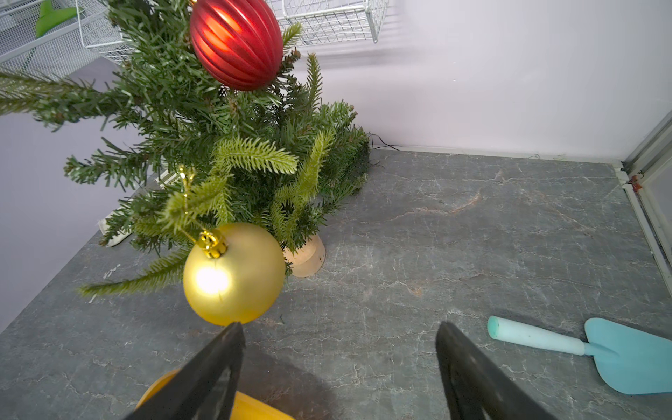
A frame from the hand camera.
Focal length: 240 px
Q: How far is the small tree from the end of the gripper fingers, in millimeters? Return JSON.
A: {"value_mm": 120}
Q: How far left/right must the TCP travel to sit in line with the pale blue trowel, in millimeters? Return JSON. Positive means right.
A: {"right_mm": 341}
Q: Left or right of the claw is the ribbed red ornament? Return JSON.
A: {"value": "left"}
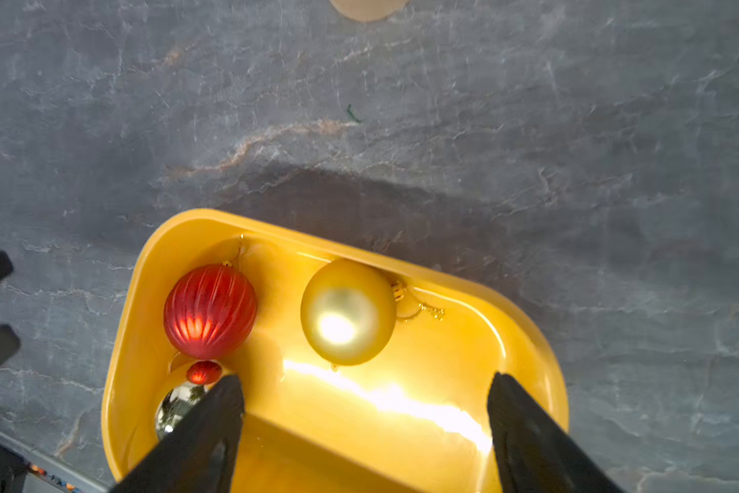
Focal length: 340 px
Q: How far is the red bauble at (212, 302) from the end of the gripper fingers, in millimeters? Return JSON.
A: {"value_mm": 153}
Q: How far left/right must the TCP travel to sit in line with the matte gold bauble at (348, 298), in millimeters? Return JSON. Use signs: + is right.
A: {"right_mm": -9}
